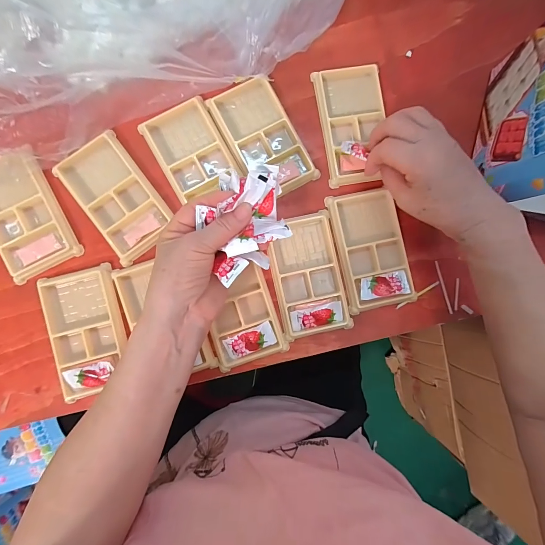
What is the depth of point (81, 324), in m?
0.328
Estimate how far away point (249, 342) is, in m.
0.337
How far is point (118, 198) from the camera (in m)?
0.336
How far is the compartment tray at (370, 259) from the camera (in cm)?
35.2
